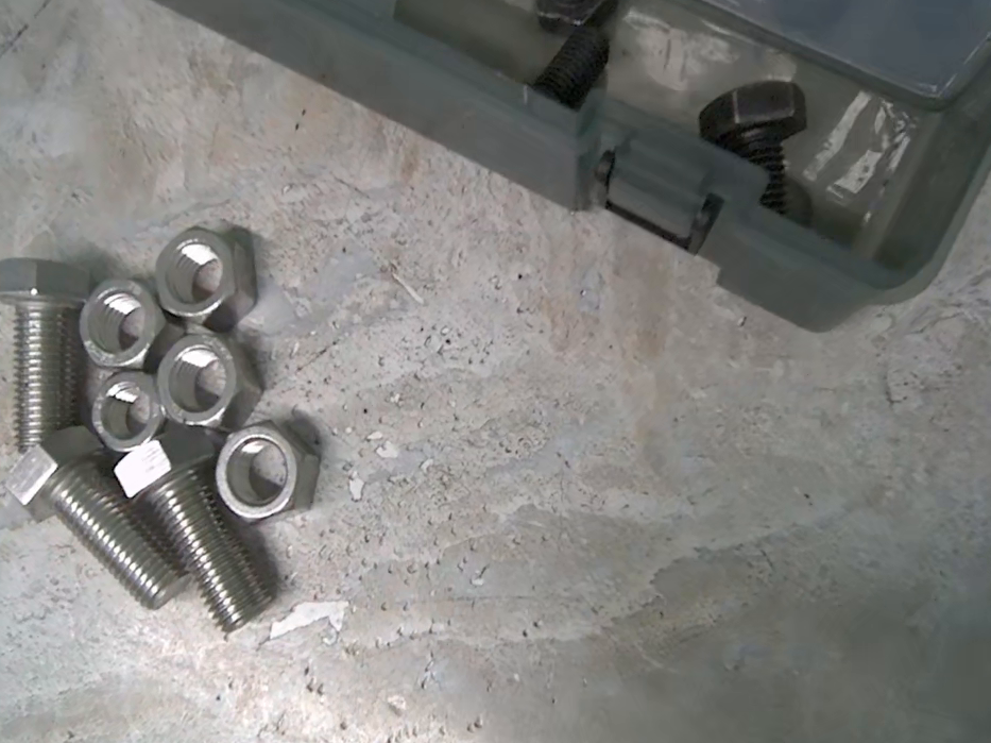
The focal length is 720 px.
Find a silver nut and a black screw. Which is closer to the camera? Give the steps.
Silver nut: pixel (205, 281), depth: about 20.5 cm
Black screw: pixel (751, 116), depth: about 16.5 cm
Compare the depths: 16.5 < 20.5
Answer: black screw
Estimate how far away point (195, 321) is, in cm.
19.8
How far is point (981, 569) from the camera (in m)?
0.171
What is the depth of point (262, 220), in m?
0.209
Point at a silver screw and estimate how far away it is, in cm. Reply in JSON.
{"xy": [43, 289], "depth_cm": 19.4}
